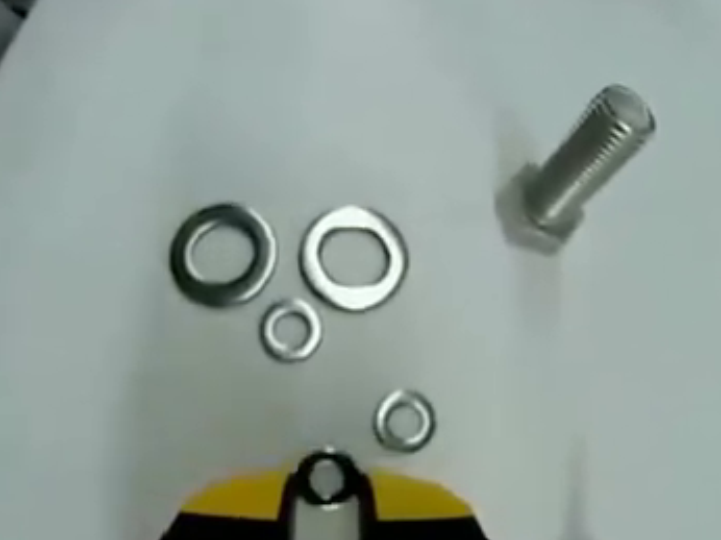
the small washer seen at (x=290, y=307) width: 2cm
line length the small washer seen at (x=290, y=307) to the large bolt seen at (x=540, y=207): 9cm
estimated depth of the small washer seen at (x=290, y=307): 14cm
